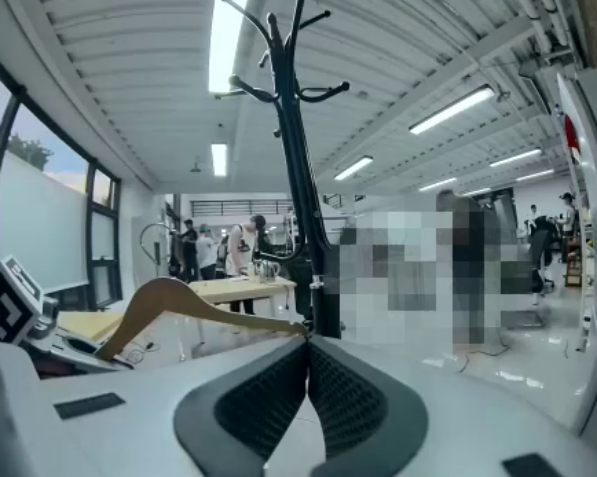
Report the point-to-point distance between the spot at <341, 134> and the spot at <139, 92>. Measure in meters. Answer: Best guess: 2.96m.
Report the point-to-point distance between the spot at <201, 135> and the spot at <288, 143>. Measure in meters. Answer: Best guess: 3.08m.
Report the point-to-point distance between the spot at <341, 169> and the spot at <345, 195>. Measure in meters. Answer: Best guess: 0.76m.
Which has the larger distance to the camera, the spot at <341, 134> or the spot at <345, 195>? Answer: The more distant is the spot at <345, 195>.
Along the optical axis, what's the offset from the spot at <139, 92> to the spot at <341, 169> (meters)? Answer: My estimate is 2.47m.
quick q: the spot at <288, 143> under 0.7m from the cam? Answer: Yep
Estimate how far from the lens the spot at <138, 227> is. Measure in meters. Answer: I'd say 3.22m.
Range to the spot at <201, 135> (meters)? Answer: The camera is 2.76m from the spot at <201, 135>.
